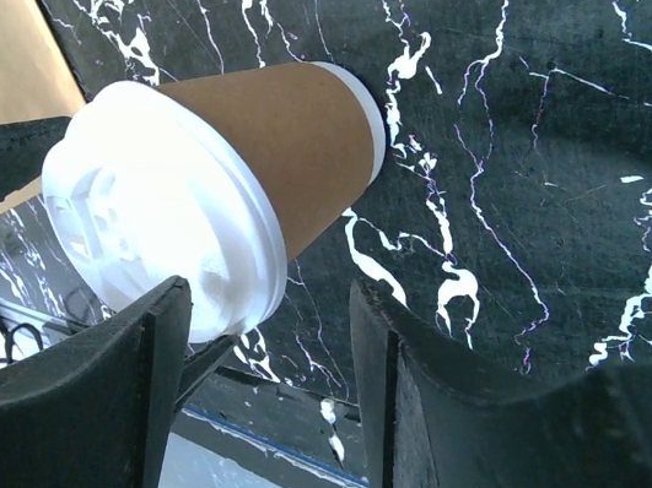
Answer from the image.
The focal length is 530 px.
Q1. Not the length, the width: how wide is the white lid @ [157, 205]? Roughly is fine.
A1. 9 cm.

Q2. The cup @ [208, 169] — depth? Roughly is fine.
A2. 15 cm.

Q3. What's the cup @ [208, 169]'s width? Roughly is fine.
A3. 8 cm.

